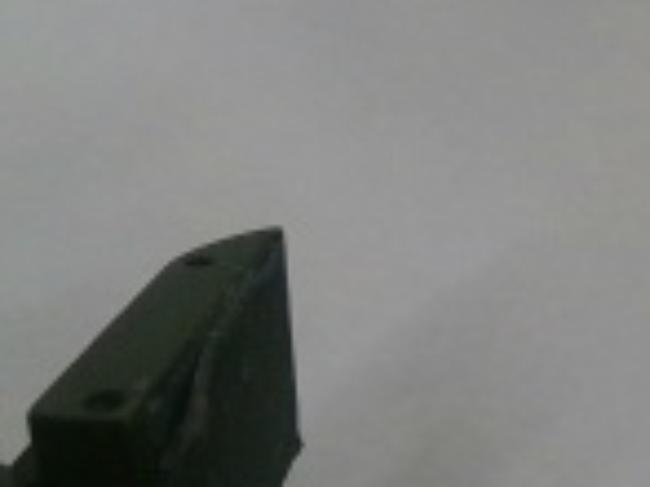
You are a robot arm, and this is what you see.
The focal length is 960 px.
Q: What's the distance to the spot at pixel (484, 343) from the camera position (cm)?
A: 17.0 centimetres
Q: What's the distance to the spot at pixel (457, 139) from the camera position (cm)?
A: 19.8 centimetres
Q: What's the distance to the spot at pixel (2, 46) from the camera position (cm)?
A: 19.1 centimetres
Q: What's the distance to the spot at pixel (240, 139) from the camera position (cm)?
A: 18.8 centimetres
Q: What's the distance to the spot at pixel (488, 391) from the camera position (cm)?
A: 16.5 centimetres
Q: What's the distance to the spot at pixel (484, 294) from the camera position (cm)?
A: 17.7 centimetres
